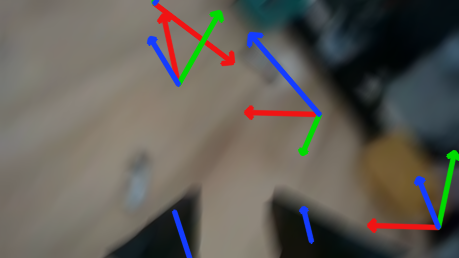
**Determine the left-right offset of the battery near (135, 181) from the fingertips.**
Roughly 70mm left for the battery near (135, 181).

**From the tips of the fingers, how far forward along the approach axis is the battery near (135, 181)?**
111mm from the fingertips.

